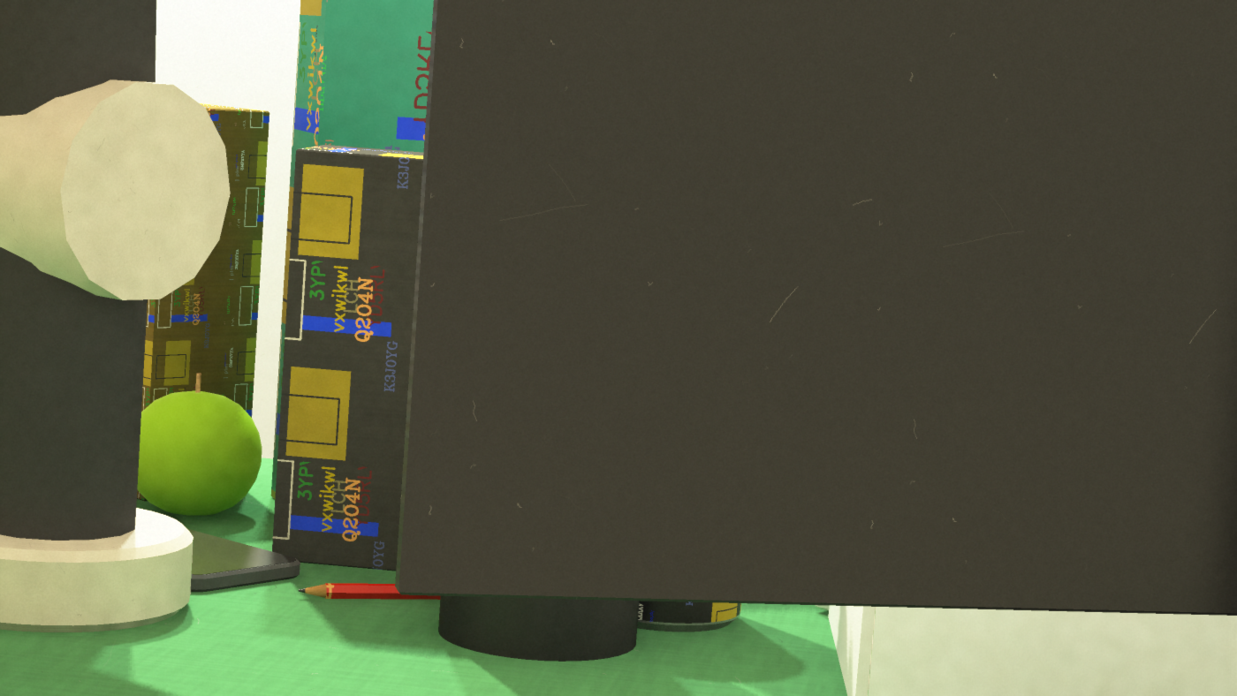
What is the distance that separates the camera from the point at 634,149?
29.45 inches

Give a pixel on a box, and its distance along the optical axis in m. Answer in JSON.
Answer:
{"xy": [346, 355], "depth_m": 1.226}

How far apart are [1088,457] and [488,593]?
0.194 m

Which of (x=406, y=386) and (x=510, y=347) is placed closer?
(x=510, y=347)

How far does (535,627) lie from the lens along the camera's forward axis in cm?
107.7

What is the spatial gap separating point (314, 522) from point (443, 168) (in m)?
0.528

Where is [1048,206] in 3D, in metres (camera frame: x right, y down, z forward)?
(0.132, -0.044, 0.779)

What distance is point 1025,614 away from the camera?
1.012m

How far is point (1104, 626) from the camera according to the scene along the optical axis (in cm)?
101.1

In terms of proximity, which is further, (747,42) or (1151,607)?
(1151,607)

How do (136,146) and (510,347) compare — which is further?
(136,146)

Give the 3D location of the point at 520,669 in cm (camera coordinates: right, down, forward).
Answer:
(-4.1, 13.5, 106.2)

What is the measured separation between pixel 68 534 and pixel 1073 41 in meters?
0.516

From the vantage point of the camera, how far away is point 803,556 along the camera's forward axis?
2.547 feet

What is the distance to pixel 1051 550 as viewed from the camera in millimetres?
794

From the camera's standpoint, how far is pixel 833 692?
106.3 cm

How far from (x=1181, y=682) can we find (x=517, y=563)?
1.210ft

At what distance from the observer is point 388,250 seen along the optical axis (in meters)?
1.219
